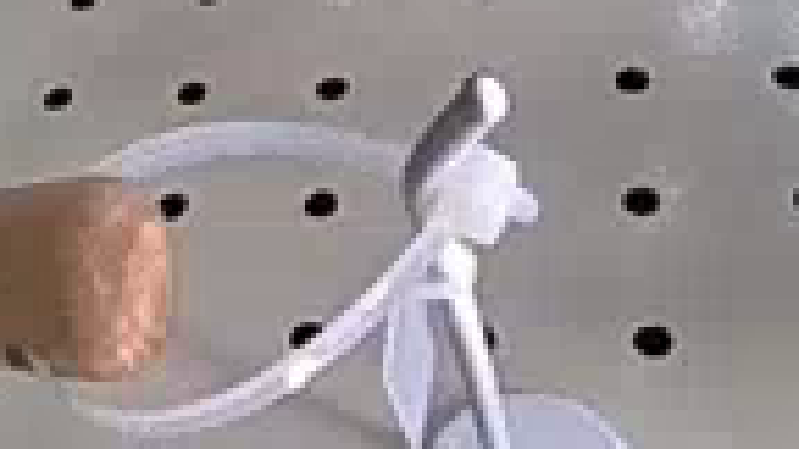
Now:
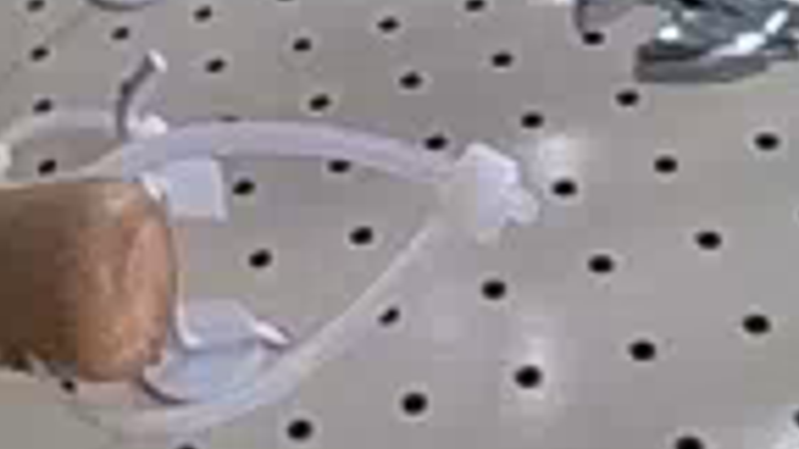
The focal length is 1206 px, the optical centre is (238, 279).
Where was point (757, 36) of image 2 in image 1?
out of view
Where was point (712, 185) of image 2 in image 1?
out of view
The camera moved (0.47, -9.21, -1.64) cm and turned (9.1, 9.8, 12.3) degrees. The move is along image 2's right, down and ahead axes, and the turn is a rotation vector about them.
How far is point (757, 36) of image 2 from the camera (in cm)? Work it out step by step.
In image 1: out of view, so can't triangulate
Estimated depth: about 23.7 cm
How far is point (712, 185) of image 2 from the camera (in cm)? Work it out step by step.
In image 1: out of view, so can't triangulate
Estimated depth: about 32.8 cm
